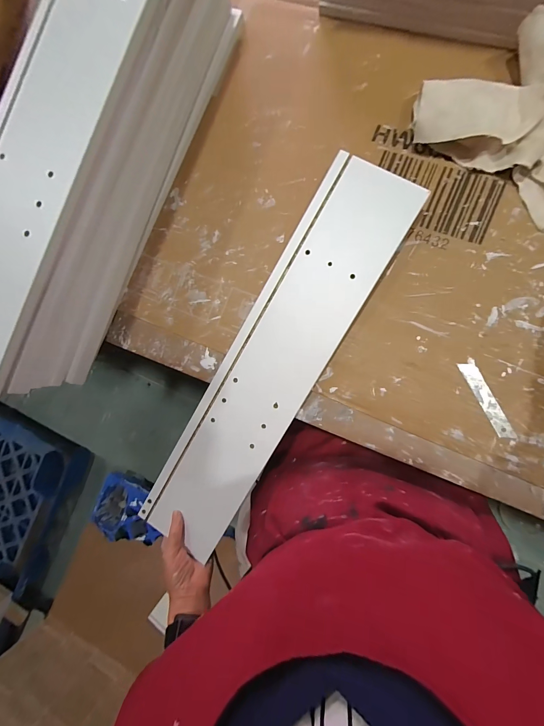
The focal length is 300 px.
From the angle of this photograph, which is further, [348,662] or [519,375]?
[519,375]

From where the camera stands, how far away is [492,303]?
35.9 centimetres

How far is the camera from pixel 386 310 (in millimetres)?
383

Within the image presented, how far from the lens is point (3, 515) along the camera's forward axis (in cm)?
117.0

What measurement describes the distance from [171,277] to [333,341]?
24.9cm

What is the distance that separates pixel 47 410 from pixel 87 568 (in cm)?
67.0

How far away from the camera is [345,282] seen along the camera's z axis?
0.371 metres

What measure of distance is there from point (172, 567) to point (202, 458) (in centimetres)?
14.0

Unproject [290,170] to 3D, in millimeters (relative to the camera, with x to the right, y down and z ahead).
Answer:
(26, -264, 411)

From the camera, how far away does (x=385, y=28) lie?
39.6cm

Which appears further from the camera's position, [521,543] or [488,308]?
[521,543]

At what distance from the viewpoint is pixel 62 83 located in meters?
0.345

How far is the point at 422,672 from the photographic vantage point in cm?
13.3

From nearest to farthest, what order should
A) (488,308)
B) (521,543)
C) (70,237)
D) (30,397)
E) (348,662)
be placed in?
(348,662)
(70,237)
(488,308)
(521,543)
(30,397)

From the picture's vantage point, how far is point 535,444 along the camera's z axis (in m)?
0.345

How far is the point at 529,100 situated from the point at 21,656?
1.844 metres

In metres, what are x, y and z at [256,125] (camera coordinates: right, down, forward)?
(-0.021, -0.332, 0.420)

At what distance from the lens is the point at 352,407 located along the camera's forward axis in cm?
38.5

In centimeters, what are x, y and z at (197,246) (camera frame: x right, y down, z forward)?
(-10.7, -16.6, 43.1)

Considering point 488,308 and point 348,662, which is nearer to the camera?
point 348,662

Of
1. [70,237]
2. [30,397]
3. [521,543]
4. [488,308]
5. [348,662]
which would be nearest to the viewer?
[348,662]

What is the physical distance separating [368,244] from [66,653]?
164.4 centimetres

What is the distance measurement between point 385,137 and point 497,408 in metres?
0.369
